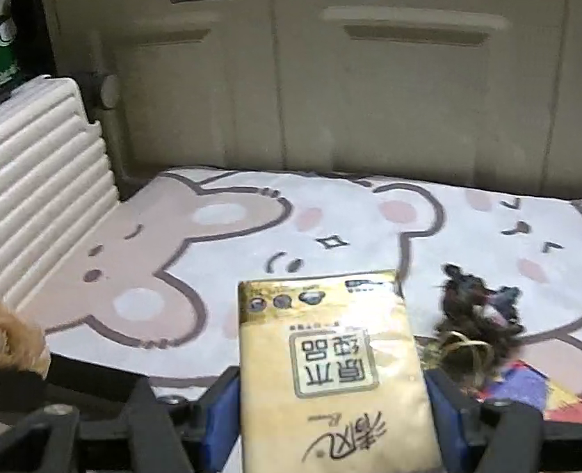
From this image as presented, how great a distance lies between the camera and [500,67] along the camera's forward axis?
55.0cm

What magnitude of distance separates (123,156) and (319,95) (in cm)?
34.4

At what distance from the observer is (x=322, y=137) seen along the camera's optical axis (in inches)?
26.76

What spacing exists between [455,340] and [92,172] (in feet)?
1.653

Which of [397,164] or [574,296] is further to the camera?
[397,164]

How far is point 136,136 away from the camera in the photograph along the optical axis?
0.770 meters

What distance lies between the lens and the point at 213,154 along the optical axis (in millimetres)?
749

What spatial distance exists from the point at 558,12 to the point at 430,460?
0.553 metres

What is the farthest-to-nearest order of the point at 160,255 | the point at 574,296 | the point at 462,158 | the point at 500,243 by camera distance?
the point at 462,158 > the point at 160,255 > the point at 500,243 > the point at 574,296

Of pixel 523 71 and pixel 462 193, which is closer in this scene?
pixel 523 71

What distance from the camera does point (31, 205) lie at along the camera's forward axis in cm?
55.1

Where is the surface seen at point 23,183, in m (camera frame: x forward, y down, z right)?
(0.534, -0.061, -0.308)

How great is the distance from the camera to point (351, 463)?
10.8cm

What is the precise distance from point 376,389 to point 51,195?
0.565m

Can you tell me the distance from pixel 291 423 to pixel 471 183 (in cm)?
59.1

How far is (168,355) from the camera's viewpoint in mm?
452

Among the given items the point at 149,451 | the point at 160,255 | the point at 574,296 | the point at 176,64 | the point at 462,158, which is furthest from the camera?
the point at 176,64

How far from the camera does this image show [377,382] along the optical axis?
0.399 feet

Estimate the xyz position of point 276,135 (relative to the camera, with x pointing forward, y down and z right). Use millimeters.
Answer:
(700, -138, -21)

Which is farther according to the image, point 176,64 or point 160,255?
point 176,64

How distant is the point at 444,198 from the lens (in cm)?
61.3

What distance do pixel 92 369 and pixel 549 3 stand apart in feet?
1.895

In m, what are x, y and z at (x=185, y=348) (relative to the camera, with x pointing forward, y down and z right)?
(0.458, 0.101, -0.097)
